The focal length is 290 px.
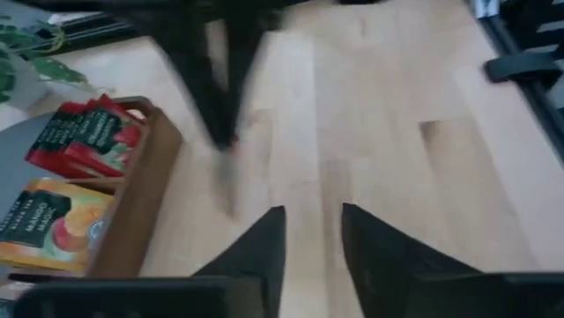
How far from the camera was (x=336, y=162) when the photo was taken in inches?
10.25

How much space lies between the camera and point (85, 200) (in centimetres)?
23.9

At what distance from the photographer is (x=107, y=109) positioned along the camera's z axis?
0.259 meters

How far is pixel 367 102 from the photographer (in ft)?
0.952

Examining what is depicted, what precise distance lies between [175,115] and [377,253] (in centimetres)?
32.7

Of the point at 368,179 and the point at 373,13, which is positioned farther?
the point at 373,13

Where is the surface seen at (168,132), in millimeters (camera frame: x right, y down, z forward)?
(-120, -30, 296)

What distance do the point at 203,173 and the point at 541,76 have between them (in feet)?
1.084

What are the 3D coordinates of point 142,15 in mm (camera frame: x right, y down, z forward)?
(-57, -59, 114)

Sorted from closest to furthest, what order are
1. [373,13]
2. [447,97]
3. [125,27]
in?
1. [447,97]
2. [373,13]
3. [125,27]

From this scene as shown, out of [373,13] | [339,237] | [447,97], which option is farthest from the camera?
[373,13]

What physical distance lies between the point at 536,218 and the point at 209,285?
0.250 metres

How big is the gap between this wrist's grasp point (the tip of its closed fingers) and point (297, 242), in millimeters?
128

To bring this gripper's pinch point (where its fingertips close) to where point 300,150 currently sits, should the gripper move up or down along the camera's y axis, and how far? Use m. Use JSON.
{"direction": "up", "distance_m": 0.030}

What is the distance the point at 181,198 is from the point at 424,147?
229 mm

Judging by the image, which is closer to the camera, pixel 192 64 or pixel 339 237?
pixel 192 64

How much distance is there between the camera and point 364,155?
257 mm

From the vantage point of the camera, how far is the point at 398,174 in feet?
0.788

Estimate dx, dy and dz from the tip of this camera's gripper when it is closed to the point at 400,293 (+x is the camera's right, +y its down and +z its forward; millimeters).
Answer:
(15, 10, -48)

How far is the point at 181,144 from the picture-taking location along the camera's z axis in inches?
12.49

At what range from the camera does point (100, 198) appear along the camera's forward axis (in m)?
0.245

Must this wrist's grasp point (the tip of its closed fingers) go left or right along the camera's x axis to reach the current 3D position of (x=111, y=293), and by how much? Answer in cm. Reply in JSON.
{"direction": "left", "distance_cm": 3.2}

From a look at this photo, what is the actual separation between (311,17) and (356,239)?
1.255ft

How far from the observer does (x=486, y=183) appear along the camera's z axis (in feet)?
0.719

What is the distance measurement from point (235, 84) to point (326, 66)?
0.223 meters

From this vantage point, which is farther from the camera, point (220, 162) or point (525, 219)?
point (220, 162)

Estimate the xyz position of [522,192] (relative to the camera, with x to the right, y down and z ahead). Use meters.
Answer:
(0.177, 0.023, 0.210)
